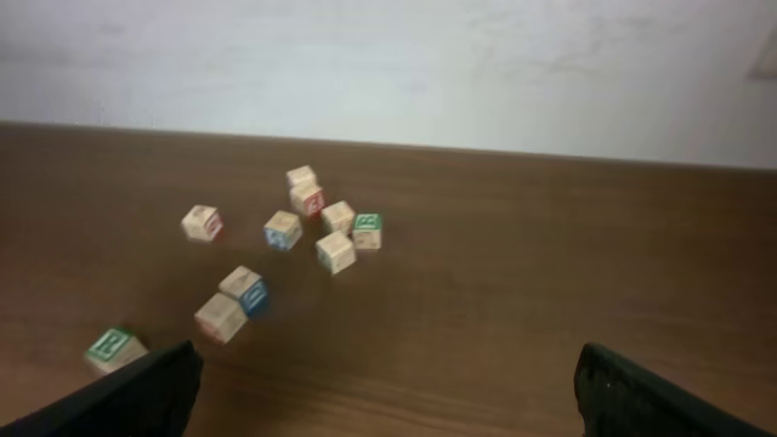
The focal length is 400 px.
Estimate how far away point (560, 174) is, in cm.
56.1
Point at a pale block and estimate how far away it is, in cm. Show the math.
Pixel: (220, 317)
Endpoints: (205, 334), (237, 302)
Apparent size = √((237 − 205)² + (334 − 302)²) = 45 px
Real size ≈ 4.4 cm
Distance from the camera = focal length × real size / apparent size = 400 × 4.4 / 45 = 39.1 cm
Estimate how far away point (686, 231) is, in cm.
46.9
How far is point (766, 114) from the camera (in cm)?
50.5
